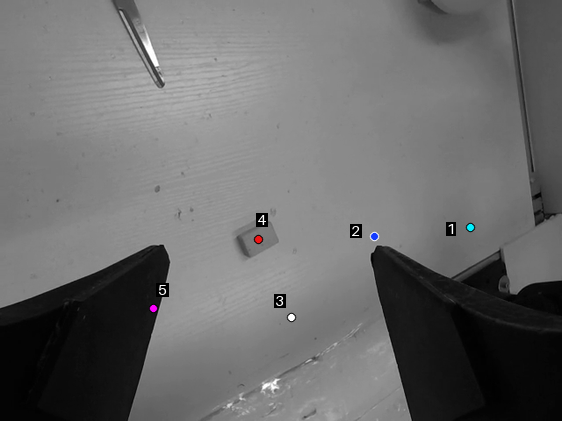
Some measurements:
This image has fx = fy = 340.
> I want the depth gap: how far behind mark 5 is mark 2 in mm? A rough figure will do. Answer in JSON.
{"value_mm": 264}
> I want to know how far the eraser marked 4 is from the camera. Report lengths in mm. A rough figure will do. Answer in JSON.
{"value_mm": 315}
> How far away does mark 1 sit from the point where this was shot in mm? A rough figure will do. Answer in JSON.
{"value_mm": 486}
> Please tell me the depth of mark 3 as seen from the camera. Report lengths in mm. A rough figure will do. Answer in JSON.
{"value_mm": 347}
